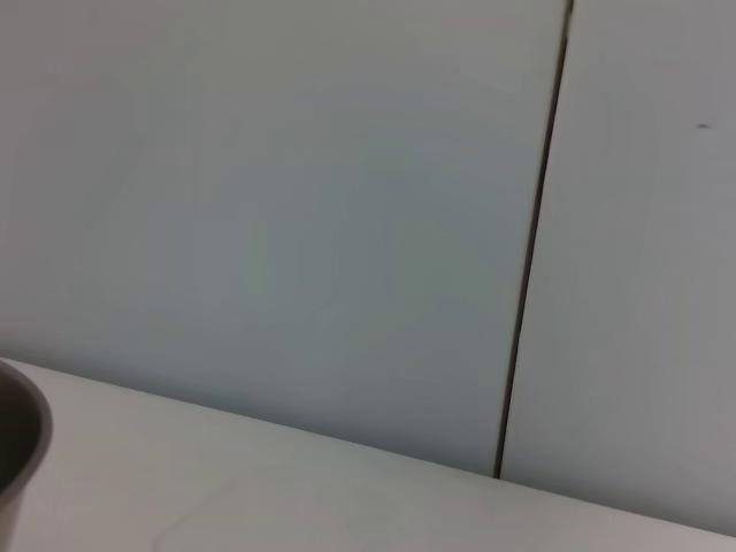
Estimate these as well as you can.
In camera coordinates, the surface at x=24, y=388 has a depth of 21.8cm.
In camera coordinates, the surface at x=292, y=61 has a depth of 41.5cm.
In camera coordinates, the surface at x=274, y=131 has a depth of 42.7cm.
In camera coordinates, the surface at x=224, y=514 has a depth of 34.3cm.
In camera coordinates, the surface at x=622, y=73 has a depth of 36.0cm.
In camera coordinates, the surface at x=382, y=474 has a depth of 40.2cm.
